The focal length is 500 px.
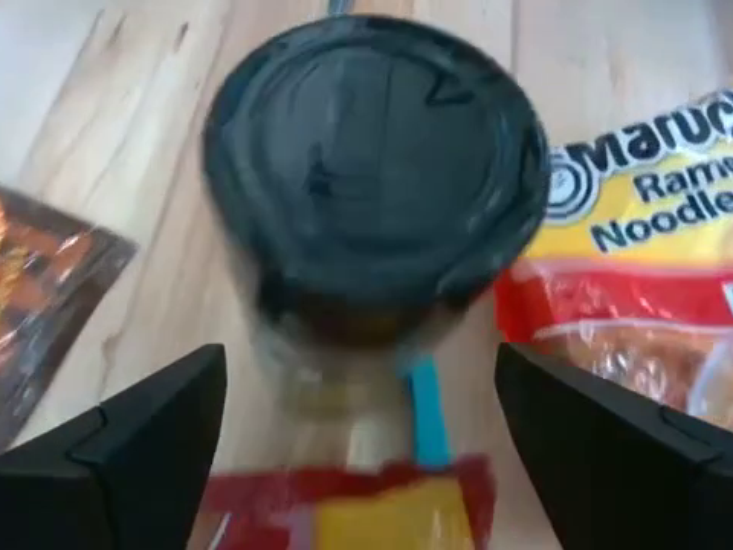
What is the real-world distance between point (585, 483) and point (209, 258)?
128 mm

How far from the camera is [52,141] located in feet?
0.573

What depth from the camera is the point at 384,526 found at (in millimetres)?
104

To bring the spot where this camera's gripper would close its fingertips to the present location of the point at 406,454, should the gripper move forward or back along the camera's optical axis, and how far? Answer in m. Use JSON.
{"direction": "forward", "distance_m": 0.040}

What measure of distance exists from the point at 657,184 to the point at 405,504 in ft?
0.371

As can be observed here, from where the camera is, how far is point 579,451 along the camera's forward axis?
82 mm

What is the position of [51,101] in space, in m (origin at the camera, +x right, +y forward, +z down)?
(-0.122, 0.181, -0.067)

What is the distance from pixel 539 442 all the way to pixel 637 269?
7.1 centimetres

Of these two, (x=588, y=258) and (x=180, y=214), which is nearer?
(x=588, y=258)

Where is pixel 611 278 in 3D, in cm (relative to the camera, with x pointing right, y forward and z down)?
(6.7, 14.1, 0.1)

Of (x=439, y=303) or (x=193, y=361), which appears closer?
(x=439, y=303)

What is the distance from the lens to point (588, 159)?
15.2 centimetres

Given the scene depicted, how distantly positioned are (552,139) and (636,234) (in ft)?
0.244

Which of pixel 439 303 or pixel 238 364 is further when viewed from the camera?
pixel 238 364

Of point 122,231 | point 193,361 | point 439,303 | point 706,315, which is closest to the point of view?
point 439,303

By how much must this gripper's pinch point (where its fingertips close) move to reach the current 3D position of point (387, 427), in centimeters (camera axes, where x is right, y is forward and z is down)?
(0.5, 4.2, 2.6)

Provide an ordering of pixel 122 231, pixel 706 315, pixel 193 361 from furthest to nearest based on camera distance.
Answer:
pixel 122 231, pixel 706 315, pixel 193 361

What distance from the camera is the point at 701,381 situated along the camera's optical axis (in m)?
0.130

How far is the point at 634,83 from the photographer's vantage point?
223 mm

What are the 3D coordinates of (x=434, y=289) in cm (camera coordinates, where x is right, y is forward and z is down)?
(0.7, 5.7, 0.2)

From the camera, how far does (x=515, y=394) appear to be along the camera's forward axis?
0.335 feet

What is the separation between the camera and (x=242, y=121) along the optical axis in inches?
2.46

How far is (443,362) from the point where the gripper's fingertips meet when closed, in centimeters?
5.7

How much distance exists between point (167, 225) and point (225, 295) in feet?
0.112

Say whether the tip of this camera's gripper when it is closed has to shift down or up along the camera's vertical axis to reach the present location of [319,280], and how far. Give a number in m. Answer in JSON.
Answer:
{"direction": "up", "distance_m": 0.019}

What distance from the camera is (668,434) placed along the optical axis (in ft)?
0.226

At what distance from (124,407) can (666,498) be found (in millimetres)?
75
